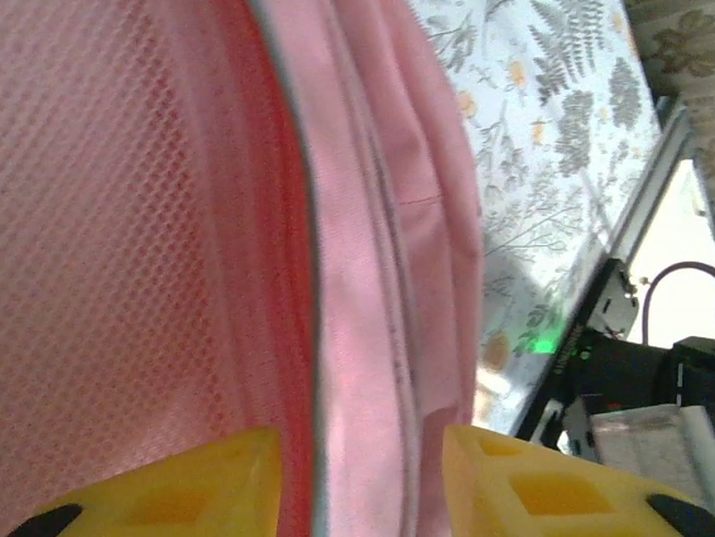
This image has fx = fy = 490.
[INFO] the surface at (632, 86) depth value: 427 mm
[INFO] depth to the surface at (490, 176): 312 mm
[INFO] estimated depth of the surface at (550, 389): 367 mm
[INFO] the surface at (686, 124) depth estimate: 505 mm
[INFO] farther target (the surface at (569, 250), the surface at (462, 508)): the surface at (569, 250)
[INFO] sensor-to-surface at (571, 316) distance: 389 mm
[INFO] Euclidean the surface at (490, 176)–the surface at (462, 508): 261 mm
